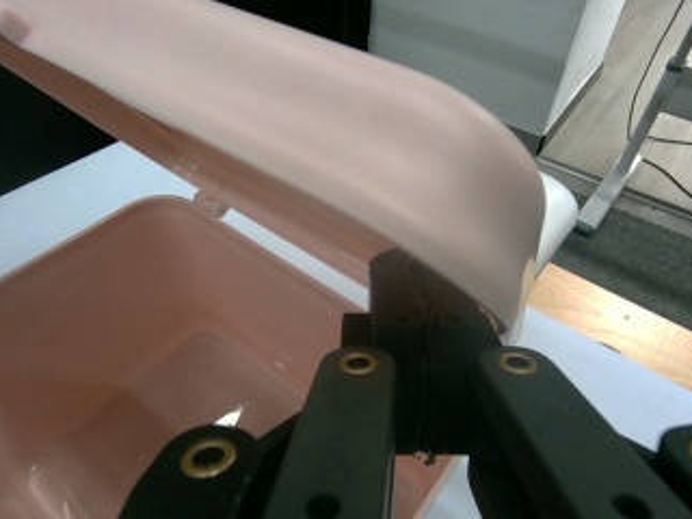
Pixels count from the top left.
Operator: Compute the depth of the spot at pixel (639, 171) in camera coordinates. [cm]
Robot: 156.2 centimeters
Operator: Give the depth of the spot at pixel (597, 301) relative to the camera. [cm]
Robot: 40.6 centimeters
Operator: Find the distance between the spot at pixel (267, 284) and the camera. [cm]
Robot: 26.5 centimeters
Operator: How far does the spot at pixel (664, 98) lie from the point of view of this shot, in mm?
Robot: 1323 millimeters
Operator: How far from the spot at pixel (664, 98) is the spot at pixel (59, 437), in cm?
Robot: 162.0 centimeters
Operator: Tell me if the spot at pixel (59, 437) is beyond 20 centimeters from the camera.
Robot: Yes
